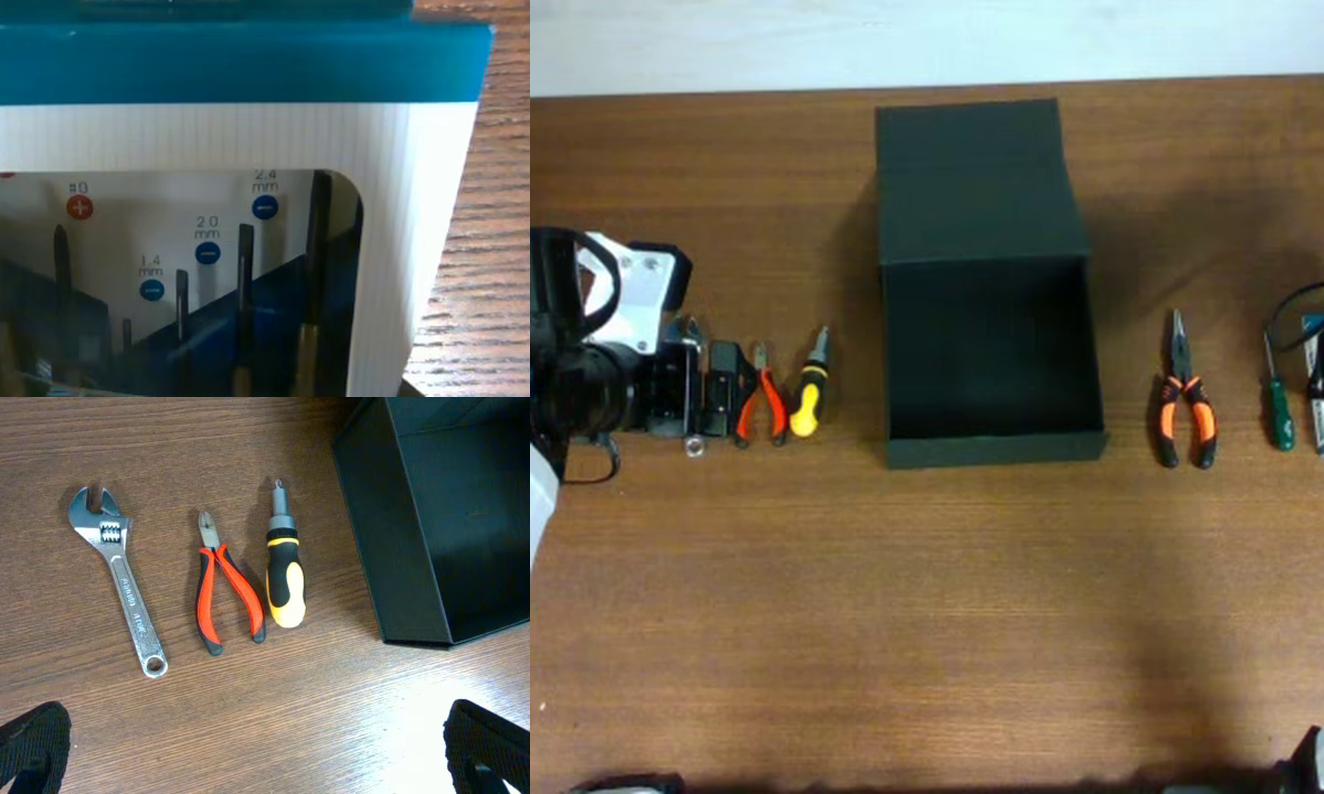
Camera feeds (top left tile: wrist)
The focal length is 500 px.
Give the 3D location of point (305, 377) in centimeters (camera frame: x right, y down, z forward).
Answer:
(0.6, 2.7, 7.7)

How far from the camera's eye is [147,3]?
61mm

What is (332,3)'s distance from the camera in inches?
2.55

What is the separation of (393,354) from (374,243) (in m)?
0.018

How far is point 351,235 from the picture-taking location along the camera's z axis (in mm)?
68

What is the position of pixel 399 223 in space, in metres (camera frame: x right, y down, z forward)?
(0.016, 0.003, 0.066)

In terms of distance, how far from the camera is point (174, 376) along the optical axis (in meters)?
0.077

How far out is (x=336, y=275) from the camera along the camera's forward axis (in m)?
0.071

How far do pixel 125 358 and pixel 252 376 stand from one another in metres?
0.020

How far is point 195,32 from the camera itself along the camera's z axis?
0.178ft

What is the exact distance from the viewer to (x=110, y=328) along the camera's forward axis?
76mm

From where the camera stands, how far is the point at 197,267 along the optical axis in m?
0.077

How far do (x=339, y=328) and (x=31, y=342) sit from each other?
0.046 meters

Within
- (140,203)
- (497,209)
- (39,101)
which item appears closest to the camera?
(39,101)

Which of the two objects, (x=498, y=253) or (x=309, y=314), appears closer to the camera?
(x=309, y=314)

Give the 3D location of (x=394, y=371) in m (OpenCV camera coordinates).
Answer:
(0.018, 0.024, 0.074)

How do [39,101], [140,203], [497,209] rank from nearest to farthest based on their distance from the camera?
[39,101] < [140,203] < [497,209]

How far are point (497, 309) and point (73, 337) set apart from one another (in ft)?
0.265

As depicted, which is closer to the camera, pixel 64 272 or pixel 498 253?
pixel 64 272

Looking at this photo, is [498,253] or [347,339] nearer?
[347,339]

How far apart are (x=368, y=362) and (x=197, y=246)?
0.029 m

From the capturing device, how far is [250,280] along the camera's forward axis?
0.252 feet
